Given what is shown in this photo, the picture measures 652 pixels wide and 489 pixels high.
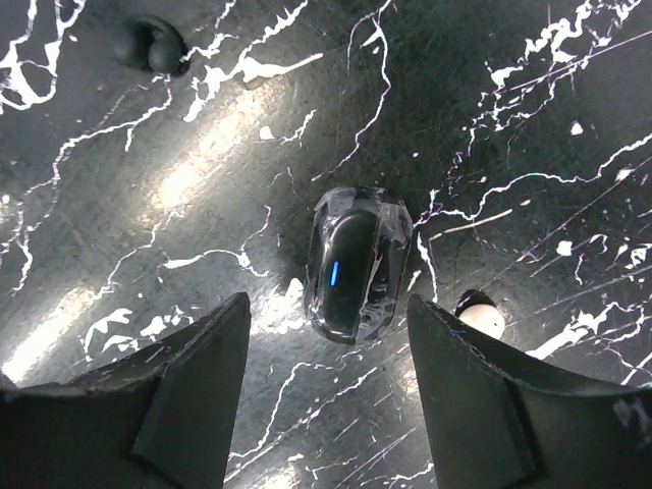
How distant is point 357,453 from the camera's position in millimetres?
204

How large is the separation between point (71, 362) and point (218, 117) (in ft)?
0.497

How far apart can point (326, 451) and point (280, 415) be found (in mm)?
31

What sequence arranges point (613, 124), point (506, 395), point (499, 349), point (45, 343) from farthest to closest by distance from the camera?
point (45, 343), point (613, 124), point (499, 349), point (506, 395)

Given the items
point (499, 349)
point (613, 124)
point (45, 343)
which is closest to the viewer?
point (499, 349)

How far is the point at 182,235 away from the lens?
0.608ft

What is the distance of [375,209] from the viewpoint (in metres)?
0.150

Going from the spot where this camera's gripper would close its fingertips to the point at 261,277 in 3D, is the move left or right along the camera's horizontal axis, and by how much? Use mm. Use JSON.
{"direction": "left", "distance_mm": 30}

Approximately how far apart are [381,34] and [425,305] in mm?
107

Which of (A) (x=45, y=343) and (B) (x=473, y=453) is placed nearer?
(B) (x=473, y=453)

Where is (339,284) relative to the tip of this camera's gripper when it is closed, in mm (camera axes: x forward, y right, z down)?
(7, 6, -5)

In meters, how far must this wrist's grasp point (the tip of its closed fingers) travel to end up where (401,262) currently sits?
0.034

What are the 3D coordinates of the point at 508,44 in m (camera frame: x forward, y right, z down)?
(0.153, 0.069, -0.079)

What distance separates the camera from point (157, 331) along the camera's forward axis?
7.83 inches

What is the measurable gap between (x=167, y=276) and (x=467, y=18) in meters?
0.170

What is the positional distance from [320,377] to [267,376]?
27mm

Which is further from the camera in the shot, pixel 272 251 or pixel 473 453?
pixel 272 251

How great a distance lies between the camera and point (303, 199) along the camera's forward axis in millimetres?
175

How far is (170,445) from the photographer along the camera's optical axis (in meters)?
0.076

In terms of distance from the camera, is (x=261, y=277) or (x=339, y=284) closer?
(x=339, y=284)

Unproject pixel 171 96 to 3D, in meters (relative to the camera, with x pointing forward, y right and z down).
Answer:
(0.171, -0.068, -0.066)

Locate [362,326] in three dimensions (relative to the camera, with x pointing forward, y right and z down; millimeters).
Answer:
(160, 13, 31)

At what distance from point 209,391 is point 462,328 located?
67 millimetres

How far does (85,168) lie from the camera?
18.3 cm

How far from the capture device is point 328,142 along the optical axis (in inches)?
6.63

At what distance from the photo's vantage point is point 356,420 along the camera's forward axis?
19.9 cm

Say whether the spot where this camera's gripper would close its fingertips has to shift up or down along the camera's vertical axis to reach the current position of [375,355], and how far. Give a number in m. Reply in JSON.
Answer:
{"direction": "down", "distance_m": 0.031}
